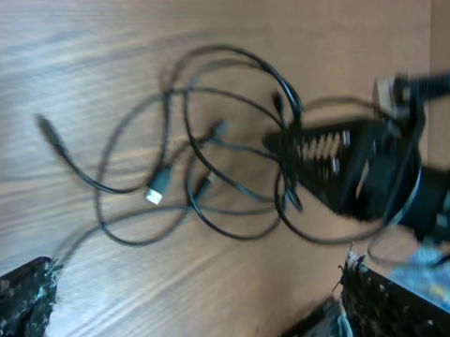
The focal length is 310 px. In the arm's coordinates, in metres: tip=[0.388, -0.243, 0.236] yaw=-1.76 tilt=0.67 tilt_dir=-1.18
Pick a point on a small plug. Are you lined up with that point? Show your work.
Small plug: pixel (157, 185)
Where the gripper would land if lowered vertically: (63, 179)
Offset right in the picture ≈ 0.099 m
Offset up in the picture ≈ -0.014 m
Picture right, in the arm's axes = (cos(yaw), sin(yaw)) = (cos(-1.76), sin(-1.76)) = (-0.188, -0.982)
Picture up, in the arm's axes = (-sin(yaw), cos(yaw)) = (0.982, -0.188)
Move = offset right · picture right + offset up · picture up = 0.099 · (-0.188, -0.982) + (-0.014) · (0.982, -0.188) = (-0.032, -0.095) m
Target = tip + move = (0.388, -0.243) + (-0.032, -0.095) = (0.356, -0.338) m
Length of the move = √((-0.032)² + (-0.095)²) = 0.100 m
Lined up (within 0.02 m)? 0.100 ≥ 0.02, so no
